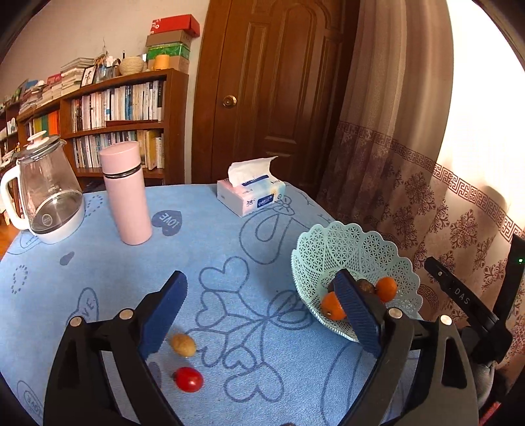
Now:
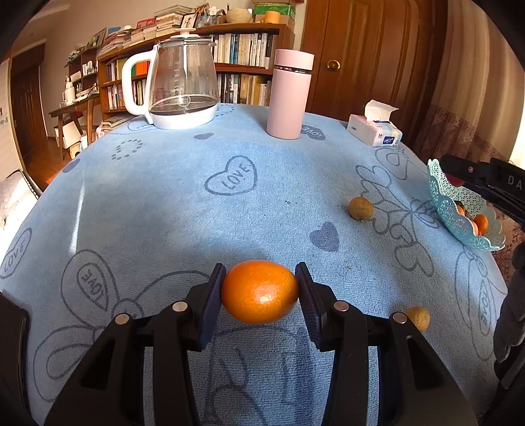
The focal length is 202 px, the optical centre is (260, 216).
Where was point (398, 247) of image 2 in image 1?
[231, 377]
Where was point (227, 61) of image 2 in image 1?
[123, 117]
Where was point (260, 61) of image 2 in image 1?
[153, 113]
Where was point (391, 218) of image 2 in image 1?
[230, 341]
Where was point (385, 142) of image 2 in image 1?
[260, 204]
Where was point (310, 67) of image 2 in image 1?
[133, 164]
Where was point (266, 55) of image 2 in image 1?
[158, 105]
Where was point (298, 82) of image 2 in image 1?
[124, 188]
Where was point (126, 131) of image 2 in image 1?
[19, 250]
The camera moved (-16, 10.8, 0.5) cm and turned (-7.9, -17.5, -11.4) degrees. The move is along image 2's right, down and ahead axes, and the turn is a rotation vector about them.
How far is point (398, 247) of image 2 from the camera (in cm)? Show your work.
Same point in image 1: (231, 377)
Lens distortion: too large to triangulate
Depth ≈ 18.2 cm
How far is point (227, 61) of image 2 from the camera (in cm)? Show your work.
Same point in image 1: (123, 117)
Lens distortion: too large to triangulate
Depth ≈ 86.8 cm
